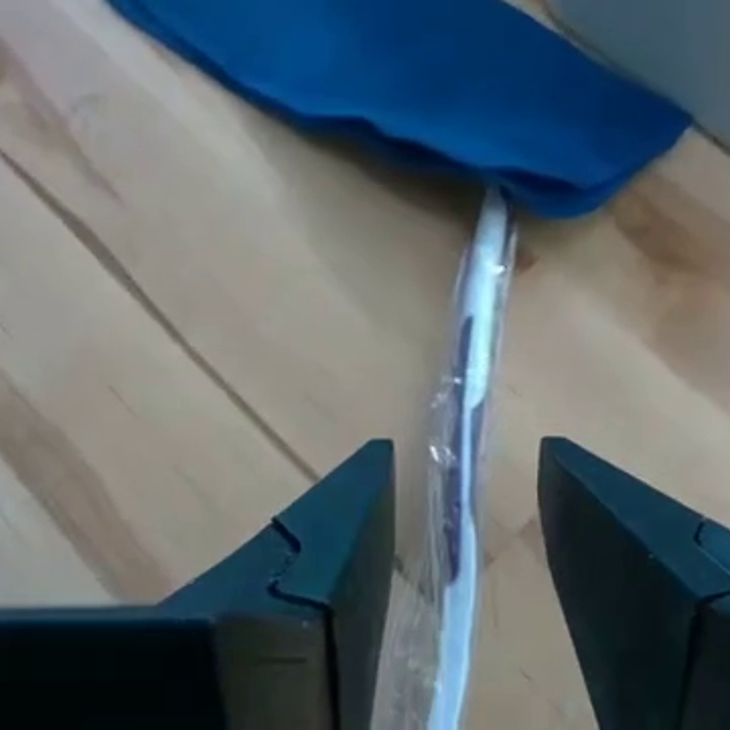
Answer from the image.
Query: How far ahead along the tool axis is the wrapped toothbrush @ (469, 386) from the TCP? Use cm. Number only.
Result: 4.3
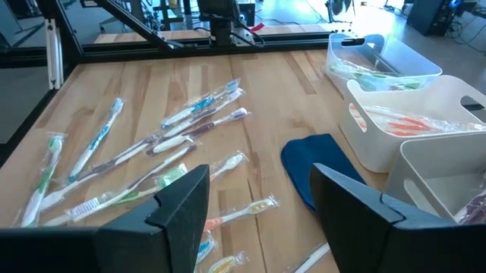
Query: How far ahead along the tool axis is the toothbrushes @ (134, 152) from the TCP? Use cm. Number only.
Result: 25.5
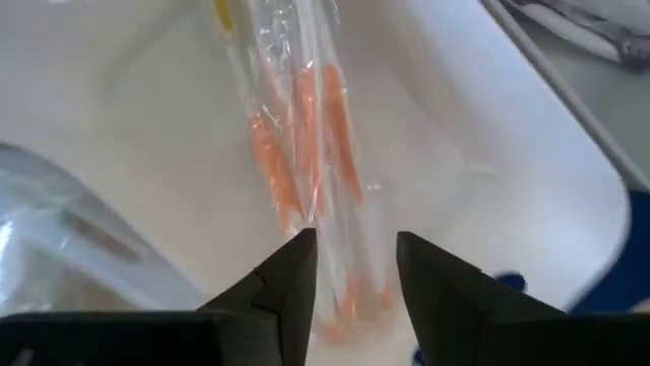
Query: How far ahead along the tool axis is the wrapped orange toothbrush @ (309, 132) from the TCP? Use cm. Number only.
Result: 6.8
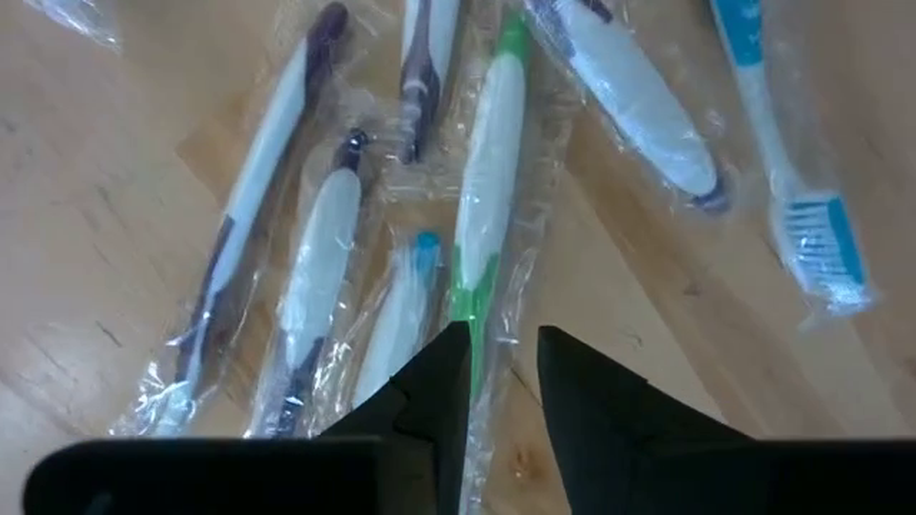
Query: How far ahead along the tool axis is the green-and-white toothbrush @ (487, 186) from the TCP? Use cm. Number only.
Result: 2.4
